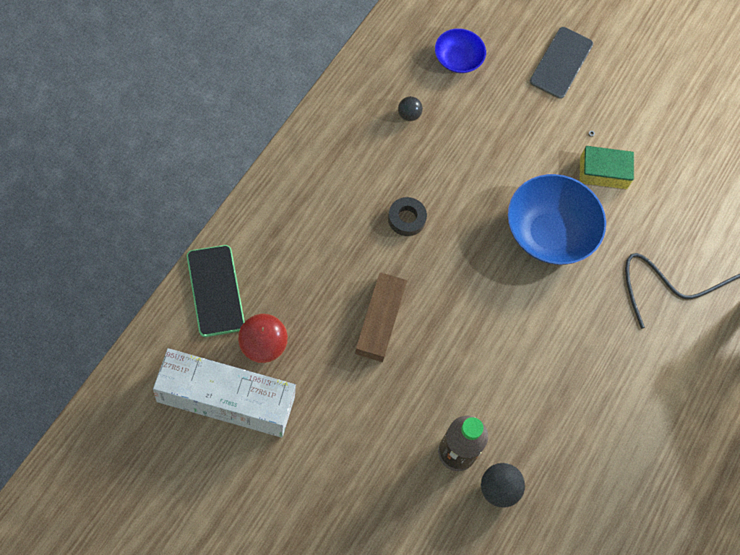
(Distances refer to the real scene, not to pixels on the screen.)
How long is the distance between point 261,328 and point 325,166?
0.345 m

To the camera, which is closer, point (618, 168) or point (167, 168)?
point (618, 168)

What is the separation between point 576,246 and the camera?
6.213ft

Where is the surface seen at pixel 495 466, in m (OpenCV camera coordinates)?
(0.188, 0.284, 1.691)

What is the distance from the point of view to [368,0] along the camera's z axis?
10.234 feet

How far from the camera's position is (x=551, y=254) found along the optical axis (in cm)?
188.9

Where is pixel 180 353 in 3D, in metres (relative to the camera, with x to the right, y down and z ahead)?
(-0.286, 0.115, 1.699)

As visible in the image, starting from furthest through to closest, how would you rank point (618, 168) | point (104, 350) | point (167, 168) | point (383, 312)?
point (167, 168) → point (104, 350) → point (618, 168) → point (383, 312)

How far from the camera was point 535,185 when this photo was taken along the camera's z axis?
1.899m

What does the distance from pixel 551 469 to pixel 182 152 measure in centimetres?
150.0

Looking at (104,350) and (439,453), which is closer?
(439,453)

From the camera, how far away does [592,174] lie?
1.920m

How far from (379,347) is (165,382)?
0.337m

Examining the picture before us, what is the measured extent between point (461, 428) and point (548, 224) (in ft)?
1.483

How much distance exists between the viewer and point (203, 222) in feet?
9.232

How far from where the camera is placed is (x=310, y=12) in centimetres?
308.7

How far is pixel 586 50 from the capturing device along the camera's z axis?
205.3 centimetres

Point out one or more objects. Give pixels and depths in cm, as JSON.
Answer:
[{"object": "bowl", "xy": [556, 219], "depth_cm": 191.8}, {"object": "block", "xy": [381, 317], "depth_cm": 179.4}]
